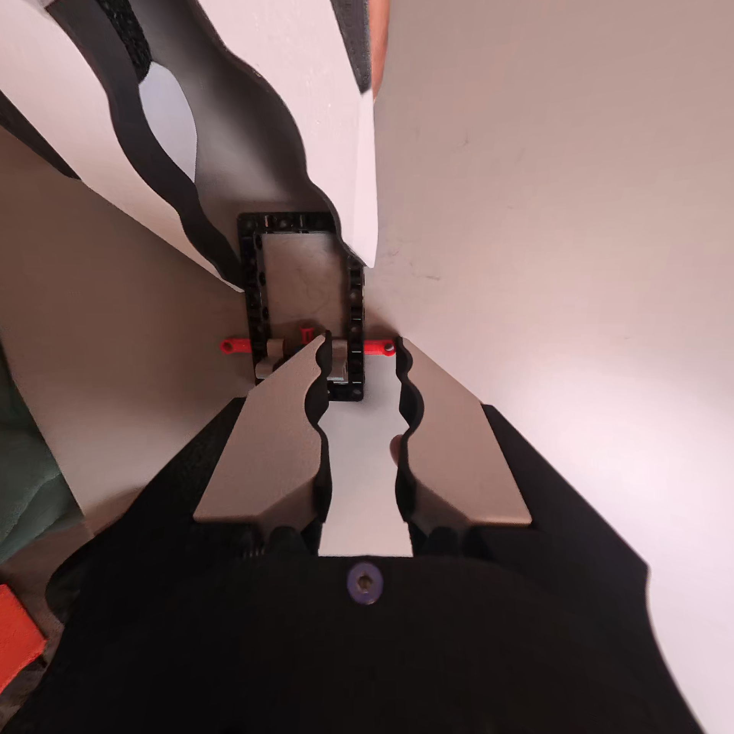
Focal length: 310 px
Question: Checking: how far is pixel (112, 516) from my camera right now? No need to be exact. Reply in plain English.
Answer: Roughly 21 cm from the viewpoint.

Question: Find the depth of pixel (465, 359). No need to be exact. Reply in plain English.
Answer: It's roughly 16 cm from the lens.

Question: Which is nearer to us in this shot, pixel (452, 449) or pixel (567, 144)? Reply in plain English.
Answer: Pixel (452, 449), by the look of it.

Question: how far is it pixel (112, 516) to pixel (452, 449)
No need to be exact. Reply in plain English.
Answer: It comes to 25 cm.

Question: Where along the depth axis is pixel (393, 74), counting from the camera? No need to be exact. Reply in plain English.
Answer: I'd say 12 cm.

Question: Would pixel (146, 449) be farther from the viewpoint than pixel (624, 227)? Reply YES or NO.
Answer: YES

